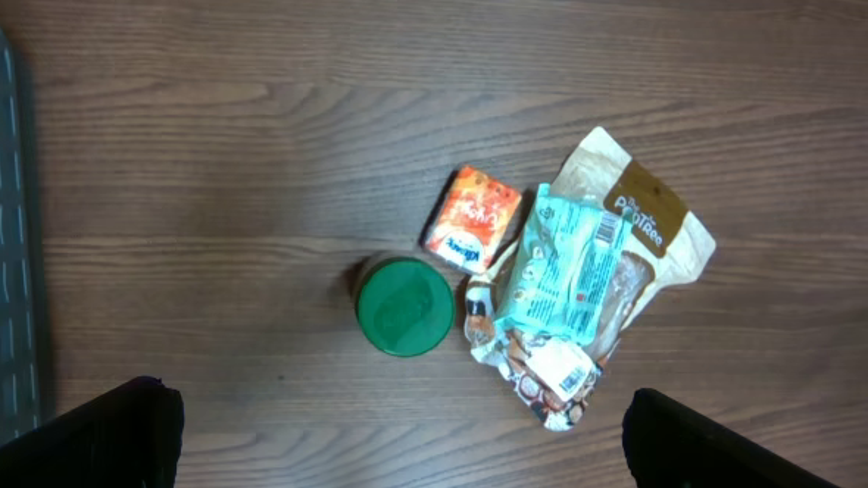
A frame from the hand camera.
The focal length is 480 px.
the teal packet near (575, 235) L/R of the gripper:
right
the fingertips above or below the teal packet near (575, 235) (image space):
below
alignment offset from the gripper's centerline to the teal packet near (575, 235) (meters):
0.138 right / 0.089 down
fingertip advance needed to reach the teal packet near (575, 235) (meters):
0.265
